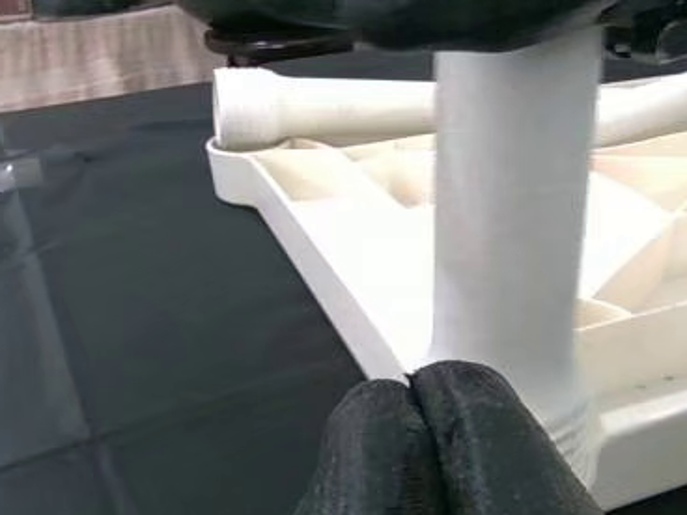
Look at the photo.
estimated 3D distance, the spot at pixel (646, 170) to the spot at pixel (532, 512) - 37 centimetres.
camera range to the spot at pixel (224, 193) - 48 centimetres.
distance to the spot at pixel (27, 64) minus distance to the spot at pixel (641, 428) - 95 centimetres.
